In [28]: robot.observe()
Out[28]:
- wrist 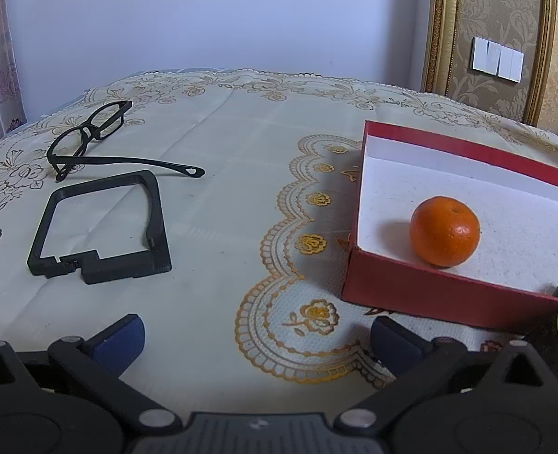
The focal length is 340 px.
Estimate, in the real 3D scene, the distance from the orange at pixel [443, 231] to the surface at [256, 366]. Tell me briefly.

Somewhere around 119 mm.

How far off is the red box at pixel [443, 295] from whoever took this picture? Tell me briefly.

Estimated at 145 mm.

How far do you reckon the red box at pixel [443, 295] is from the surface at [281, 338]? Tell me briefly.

78 mm or so.

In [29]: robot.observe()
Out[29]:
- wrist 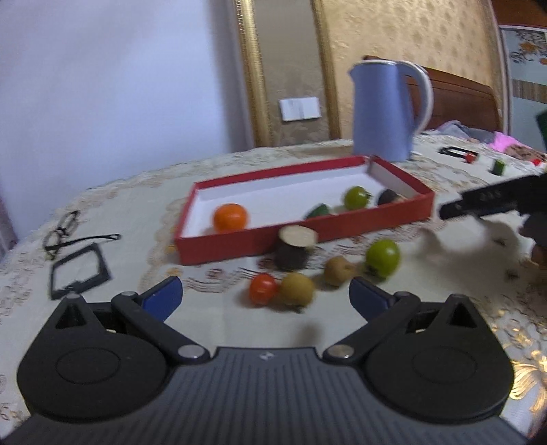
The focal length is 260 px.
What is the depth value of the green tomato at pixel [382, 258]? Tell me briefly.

193 mm from the camera.

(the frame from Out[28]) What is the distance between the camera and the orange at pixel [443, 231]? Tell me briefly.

I'd say 172 mm.

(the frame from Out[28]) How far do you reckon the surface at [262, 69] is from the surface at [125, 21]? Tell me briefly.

My estimate is 402 mm.

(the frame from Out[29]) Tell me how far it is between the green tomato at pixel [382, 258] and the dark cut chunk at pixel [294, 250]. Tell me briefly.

Looks like 77 mm.

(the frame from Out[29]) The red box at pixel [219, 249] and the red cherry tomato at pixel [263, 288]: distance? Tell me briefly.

Around 80 mm, point to point.

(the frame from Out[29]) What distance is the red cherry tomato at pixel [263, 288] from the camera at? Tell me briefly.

Approximately 189 mm.

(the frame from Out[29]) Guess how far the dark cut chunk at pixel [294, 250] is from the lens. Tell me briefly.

Looks like 221 mm.

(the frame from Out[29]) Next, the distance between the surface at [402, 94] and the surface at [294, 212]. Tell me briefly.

roughly 378 mm

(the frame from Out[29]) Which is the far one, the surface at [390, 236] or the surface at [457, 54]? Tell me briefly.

The more distant is the surface at [457, 54].

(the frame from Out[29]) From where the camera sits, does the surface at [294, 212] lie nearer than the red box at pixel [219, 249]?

no

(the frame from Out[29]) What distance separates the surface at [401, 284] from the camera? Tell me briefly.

Somewhere near 191 mm.

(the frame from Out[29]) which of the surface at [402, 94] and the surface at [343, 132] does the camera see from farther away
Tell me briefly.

That's the surface at [343, 132].

